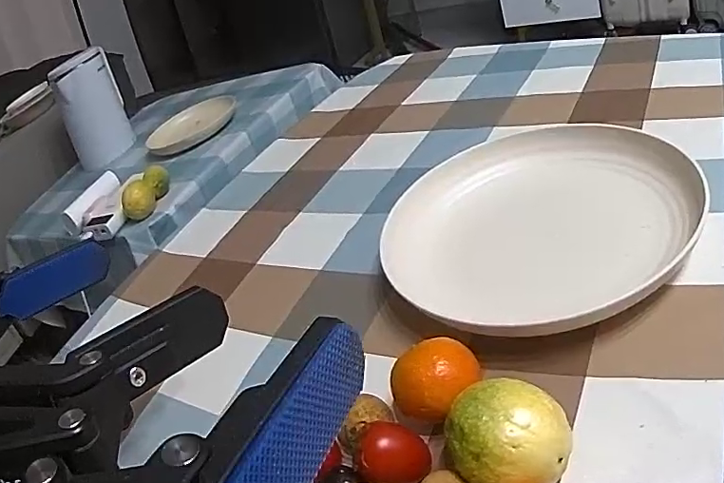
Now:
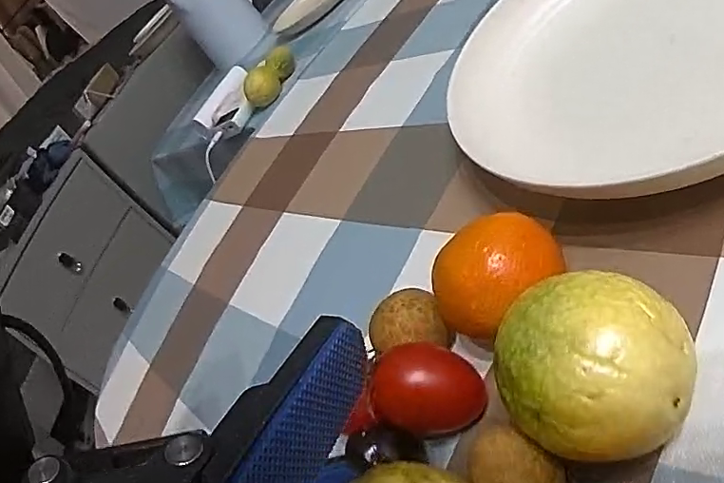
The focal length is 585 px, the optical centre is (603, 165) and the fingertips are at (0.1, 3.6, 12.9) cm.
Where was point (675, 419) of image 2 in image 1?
[558, 472]
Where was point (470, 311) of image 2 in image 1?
[424, 398]
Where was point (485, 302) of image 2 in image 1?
[434, 393]
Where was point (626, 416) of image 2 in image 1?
[533, 462]
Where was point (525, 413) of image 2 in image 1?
[469, 456]
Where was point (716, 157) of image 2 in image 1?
[583, 314]
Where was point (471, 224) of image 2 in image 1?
[422, 344]
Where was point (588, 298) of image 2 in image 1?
[516, 388]
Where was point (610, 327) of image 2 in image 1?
[527, 409]
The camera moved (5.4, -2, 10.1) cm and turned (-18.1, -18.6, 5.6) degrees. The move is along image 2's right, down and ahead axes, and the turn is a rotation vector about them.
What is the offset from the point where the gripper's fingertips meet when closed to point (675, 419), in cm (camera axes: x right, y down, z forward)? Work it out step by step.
Same point in image 1: (558, 472)
Lens distortion: too large to triangulate
Depth ≈ 14.4 cm
Right of the camera ≈ 1.9 cm
Down from the camera ≈ 6.7 cm
Offset = (right, down, depth) - fingertips = (1.9, 6.7, 14.4) - (0.1, 3.6, 12.9) = (1.8, 3.1, 1.5) cm
If I closed now, would that point be between the fingertips? no
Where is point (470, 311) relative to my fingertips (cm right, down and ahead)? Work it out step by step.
Same point in image 1: (424, 398)
Lens distortion: too large to triangulate
Depth ≈ 18.2 cm
Right of the camera ≈ -4.3 cm
Down from the camera ≈ 4.7 cm
Offset = (right, down, depth) - fingertips = (-4.3, 4.7, 18.2) - (0.1, 3.6, 12.9) = (-4.4, 1.1, 5.3) cm
If I closed now, would that point be between the fingertips? no
